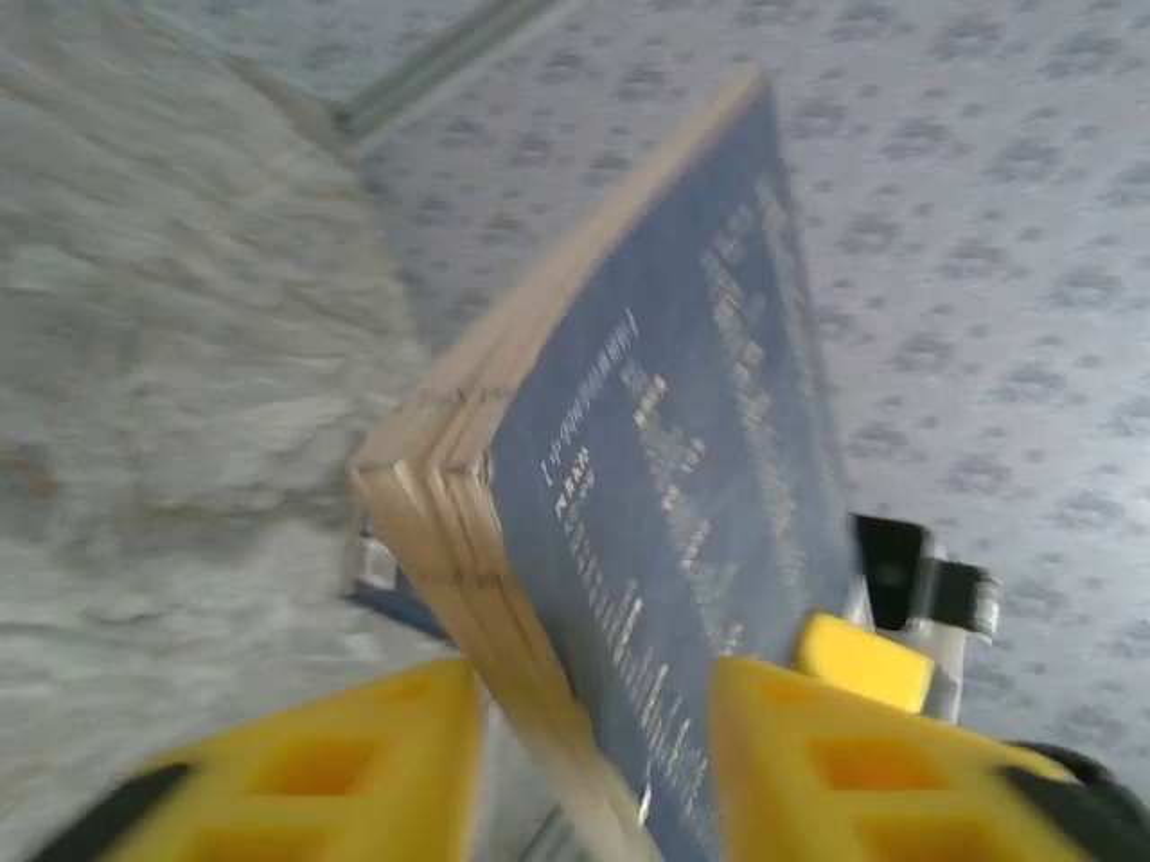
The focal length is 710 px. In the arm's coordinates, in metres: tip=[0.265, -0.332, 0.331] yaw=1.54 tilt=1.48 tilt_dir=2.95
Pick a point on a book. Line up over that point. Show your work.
Book: at (665, 505)
Where the gripper would land: (592, 697)
Error right in the image ≈ -0.002 m
Error up in the image ≈ 0.028 m
Image right, in the arm's axes = (cos(yaw), sin(yaw)) = (cos(1.54), sin(1.54)) = (0.031, 1.000)
Image up, in the arm's axes = (-sin(yaw), cos(yaw)) = (-1.000, 0.031)
Move = error right × image right + error up × image up = -0.002 × (0.031, 1.000) + 0.028 × (-1.000, 0.031) = (-0.028, -0.001) m
New position = tip + move = (0.265, -0.332) + (-0.028, -0.001) = (0.237, -0.333) m
Length of the move = √((-0.028)² + (-0.001)²) = 0.028 m
Lined up to begin with (within 0.02 m)? 0.028 ≥ 0.02, so no
